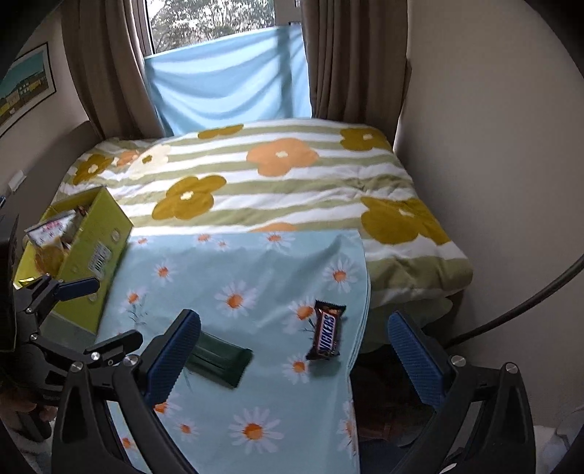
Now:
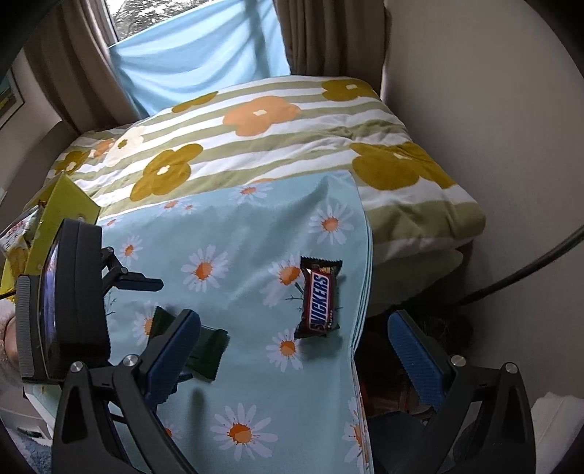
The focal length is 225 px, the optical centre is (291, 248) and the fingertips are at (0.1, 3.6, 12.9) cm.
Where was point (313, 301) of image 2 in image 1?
[322, 333]
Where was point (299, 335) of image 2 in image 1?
[309, 357]
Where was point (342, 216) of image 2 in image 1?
[349, 270]
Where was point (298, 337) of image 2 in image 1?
[308, 359]
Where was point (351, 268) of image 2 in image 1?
[352, 312]
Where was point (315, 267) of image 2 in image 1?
[325, 308]
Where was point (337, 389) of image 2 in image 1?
[334, 397]
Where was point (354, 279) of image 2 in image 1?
[353, 320]
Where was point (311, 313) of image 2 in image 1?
[319, 342]
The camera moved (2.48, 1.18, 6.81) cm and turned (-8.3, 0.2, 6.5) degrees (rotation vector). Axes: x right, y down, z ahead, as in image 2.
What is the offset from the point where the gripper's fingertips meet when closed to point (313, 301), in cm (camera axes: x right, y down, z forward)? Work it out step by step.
Match in image 1: (322, 333)
Lens distortion: too large to triangulate
Depth ≈ 19.1 cm
Right of the camera = (x - centre x) × depth / focal length = (313 - 291) × 19.1 / 225 = 1.9 cm
Down from the camera = (y - centre y) × depth / focal length = (301 - 248) × 19.1 / 225 = 4.5 cm
From the fingertips = (right, down, depth) - fingertips = (1.9, 4.5, 19.1) - (0.1, 3.6, 12.9) = (1.8, 0.9, 6.2) cm
If I closed now, would that point be between the fingertips? no
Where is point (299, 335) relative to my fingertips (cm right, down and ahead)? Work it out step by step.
Match in image 1: (309, 357)
Lens distortion: too large to triangulate
Depth ≈ 18.4 cm
Right of the camera ≈ 0.7 cm
Down from the camera ≈ 7.5 cm
From the fingertips = (right, down, depth) - fingertips = (0.7, 7.5, 18.4) - (0.1, 3.6, 12.9) = (0.6, 3.9, 5.5) cm
If I closed now, would that point be between the fingertips? no
